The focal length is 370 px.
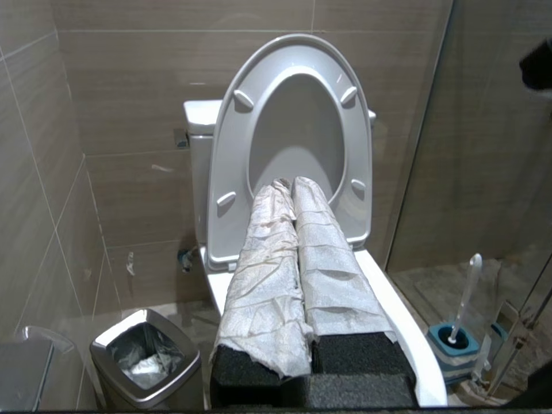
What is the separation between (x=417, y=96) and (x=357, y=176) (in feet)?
1.490

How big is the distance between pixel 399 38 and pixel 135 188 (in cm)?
84.8

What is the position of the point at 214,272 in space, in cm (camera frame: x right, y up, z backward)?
(-14.2, -14.9, -84.0)

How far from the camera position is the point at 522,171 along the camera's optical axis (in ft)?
4.359

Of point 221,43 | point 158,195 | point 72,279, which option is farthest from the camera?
point 158,195

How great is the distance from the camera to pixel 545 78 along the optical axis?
0.268 metres

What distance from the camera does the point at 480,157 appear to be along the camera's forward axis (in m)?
1.294

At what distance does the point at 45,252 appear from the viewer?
61.5cm

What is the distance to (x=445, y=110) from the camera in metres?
1.168

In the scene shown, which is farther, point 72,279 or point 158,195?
point 158,195

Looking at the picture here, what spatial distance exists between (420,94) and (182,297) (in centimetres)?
102.2

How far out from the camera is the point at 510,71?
1.163 metres

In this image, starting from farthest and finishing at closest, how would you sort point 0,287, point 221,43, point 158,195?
point 158,195 > point 221,43 > point 0,287

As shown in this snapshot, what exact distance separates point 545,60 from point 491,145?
3.781 ft

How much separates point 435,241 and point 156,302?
1049mm

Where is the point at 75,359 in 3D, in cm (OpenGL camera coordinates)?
(-40.3, -30.5, -71.0)

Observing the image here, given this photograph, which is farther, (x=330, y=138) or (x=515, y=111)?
(x=515, y=111)

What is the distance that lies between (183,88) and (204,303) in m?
0.762

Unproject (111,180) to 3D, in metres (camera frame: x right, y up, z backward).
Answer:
(-0.465, 0.074, -1.023)

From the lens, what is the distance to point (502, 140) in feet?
4.206

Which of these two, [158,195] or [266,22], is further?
[158,195]

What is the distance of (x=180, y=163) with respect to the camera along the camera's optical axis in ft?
3.441

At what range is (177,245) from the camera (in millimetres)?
1186
